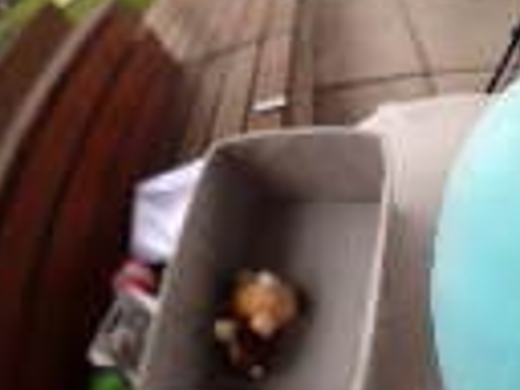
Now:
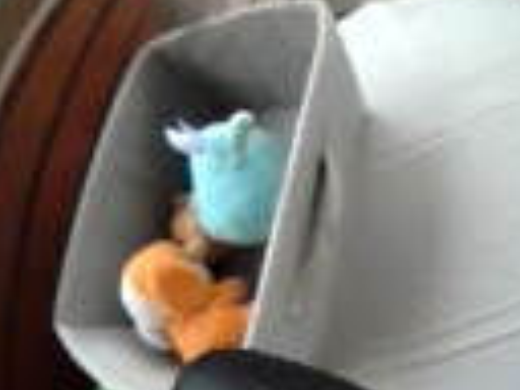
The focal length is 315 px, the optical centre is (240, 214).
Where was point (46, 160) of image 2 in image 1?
[57, 221]
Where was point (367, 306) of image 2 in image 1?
[408, 358]
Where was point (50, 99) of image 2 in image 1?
[62, 160]
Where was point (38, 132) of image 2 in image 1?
[50, 192]
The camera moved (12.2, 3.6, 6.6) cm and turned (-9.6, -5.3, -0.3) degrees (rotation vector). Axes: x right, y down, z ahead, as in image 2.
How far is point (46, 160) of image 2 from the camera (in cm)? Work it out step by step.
Same point in image 1: (57, 221)
Lens distortion: too large to triangulate
Estimated depth: about 92.0 cm
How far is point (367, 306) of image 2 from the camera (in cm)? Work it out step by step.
Same point in image 1: (408, 358)
Lens distortion: too large to triangulate
Estimated depth: about 29.1 cm
